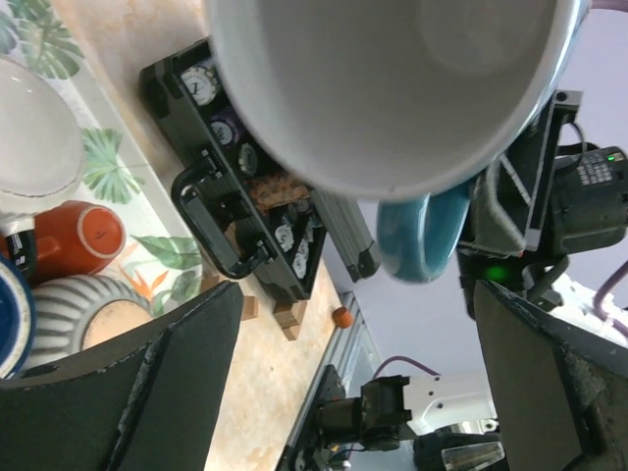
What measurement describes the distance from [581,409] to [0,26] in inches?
17.03

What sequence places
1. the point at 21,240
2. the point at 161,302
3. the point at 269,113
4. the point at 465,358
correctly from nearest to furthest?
1. the point at 269,113
2. the point at 21,240
3. the point at 161,302
4. the point at 465,358

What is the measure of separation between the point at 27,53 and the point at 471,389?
56.4 cm

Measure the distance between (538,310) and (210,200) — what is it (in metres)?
0.437

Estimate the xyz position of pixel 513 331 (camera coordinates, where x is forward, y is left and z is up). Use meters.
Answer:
(0.105, -0.052, -0.025)

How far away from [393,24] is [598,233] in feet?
0.748

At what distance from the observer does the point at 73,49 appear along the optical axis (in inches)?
14.93

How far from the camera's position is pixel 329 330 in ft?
2.473

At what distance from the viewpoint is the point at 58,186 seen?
23.6 centimetres

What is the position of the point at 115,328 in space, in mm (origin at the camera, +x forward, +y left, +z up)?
(268, 119, -56)

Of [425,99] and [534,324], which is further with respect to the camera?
[425,99]

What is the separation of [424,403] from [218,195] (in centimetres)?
36.4

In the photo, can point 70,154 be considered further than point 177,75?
No

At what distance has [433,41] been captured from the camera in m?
0.127

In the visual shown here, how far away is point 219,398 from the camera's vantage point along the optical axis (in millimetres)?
128

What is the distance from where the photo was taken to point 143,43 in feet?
1.618

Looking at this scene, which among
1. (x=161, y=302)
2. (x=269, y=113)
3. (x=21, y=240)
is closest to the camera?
(x=269, y=113)

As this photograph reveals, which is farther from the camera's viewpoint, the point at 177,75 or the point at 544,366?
the point at 177,75

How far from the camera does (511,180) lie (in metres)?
0.183

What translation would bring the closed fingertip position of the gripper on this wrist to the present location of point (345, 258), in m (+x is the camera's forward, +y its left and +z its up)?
(0.388, -0.027, -0.010)

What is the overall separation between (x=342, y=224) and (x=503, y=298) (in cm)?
39.7

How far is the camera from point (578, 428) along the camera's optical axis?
7.4 cm

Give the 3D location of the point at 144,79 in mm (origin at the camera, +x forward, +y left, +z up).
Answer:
(438, 167, 155)

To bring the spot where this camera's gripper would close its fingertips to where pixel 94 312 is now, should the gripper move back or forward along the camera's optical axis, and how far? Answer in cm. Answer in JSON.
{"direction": "forward", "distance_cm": 11.2}

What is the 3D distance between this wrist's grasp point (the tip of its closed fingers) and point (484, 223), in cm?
6.9

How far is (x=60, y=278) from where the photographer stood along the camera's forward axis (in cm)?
27.7

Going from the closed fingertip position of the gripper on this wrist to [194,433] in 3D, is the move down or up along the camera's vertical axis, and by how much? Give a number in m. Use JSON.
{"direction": "down", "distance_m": 0.030}
